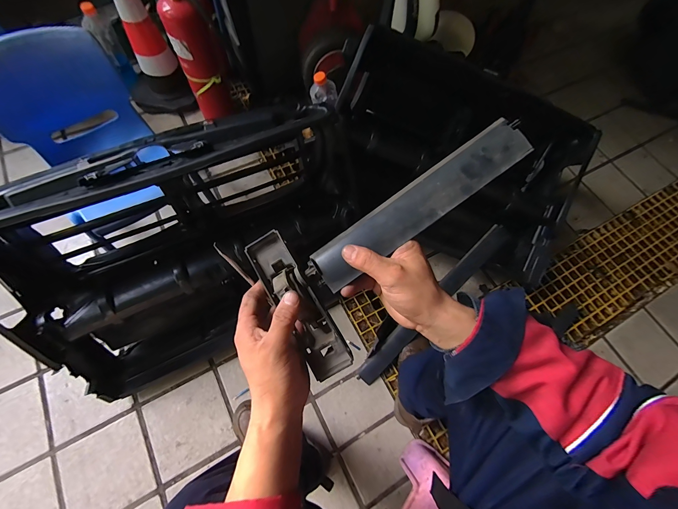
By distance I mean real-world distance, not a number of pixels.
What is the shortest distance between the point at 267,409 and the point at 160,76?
4.564ft

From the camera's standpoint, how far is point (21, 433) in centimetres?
78.0

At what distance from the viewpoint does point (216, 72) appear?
103.9 centimetres

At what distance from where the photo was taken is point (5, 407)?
0.793 m

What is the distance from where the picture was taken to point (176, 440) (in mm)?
793

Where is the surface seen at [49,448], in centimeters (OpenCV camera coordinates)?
(-75.6, 50.6, 77.0)

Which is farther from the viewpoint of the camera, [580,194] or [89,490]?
[580,194]

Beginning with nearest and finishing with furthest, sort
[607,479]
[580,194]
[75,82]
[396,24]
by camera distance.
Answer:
1. [607,479]
2. [75,82]
3. [396,24]
4. [580,194]

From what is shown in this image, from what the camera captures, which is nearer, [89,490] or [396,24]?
[89,490]

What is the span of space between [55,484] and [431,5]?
5.688 ft

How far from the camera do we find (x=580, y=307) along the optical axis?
1.026 m

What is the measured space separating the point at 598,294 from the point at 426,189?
3.615 ft

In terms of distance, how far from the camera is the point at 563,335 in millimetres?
975

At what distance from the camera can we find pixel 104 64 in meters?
0.700

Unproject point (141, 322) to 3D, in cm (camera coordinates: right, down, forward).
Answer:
(-54.4, 18.8, 81.0)

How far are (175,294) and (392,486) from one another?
0.753 m

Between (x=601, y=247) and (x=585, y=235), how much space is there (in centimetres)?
6.8

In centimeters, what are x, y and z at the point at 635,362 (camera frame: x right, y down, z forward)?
(96.6, 35.1, 95.8)

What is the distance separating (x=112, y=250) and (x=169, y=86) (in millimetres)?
811

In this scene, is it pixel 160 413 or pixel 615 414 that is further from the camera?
pixel 160 413

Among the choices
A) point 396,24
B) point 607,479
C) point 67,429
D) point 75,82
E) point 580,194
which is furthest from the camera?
point 580,194

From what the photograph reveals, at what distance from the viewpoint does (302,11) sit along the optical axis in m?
1.049

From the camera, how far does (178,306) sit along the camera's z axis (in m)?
0.815
